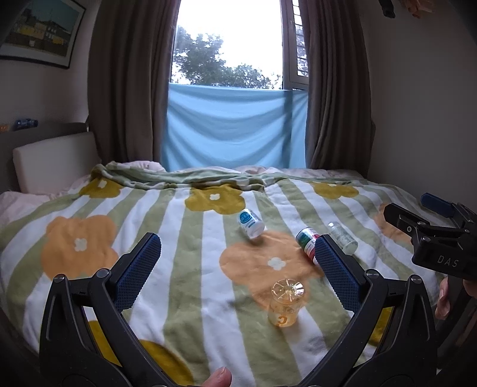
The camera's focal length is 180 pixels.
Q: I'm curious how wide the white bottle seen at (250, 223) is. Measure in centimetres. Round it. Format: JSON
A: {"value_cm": 6}
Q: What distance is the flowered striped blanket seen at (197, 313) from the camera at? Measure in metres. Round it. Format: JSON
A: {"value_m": 0.27}
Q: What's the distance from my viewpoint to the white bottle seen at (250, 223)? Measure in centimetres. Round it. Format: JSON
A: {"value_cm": 52}
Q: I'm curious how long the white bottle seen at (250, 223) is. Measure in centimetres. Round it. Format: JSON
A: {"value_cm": 9}
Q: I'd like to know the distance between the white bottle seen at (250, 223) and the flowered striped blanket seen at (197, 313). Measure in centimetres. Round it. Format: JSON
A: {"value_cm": 30}
